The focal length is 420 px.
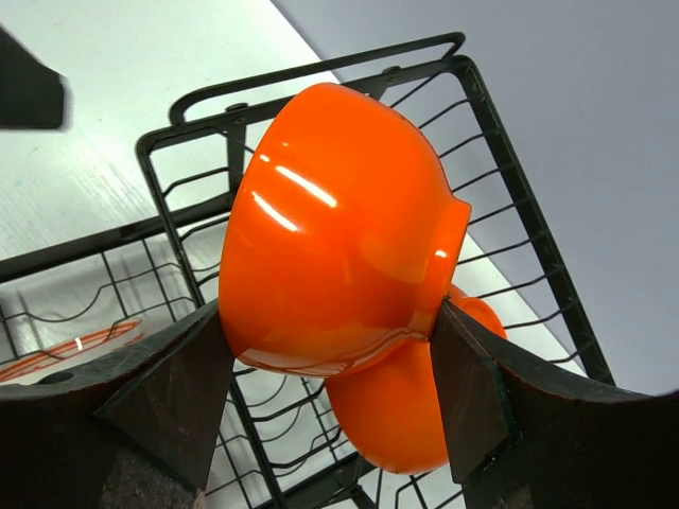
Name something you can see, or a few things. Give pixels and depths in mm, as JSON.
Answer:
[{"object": "glossy orange bowl", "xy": [340, 233], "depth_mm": 111}]

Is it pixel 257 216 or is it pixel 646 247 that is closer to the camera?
pixel 257 216

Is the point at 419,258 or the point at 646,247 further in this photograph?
the point at 646,247

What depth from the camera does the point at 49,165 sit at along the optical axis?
1.326 ft

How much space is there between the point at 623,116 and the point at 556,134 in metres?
0.054

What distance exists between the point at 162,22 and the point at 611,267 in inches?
21.30

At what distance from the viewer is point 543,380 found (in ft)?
0.247

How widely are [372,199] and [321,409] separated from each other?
0.350 metres

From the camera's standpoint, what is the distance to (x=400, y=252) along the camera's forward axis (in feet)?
0.385

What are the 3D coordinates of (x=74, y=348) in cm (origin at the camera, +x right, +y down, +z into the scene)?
(-24.3, 8.6, 36.8)

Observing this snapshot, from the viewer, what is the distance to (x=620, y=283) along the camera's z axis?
0.409 m

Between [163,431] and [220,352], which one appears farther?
[220,352]

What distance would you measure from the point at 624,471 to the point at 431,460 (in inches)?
6.16

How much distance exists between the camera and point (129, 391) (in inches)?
2.98

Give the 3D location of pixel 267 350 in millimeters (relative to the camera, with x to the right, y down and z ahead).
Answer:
(-24, 29, 125)

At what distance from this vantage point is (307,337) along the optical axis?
0.120 m

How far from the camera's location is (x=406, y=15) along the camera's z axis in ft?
1.260

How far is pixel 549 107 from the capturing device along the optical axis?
345 millimetres
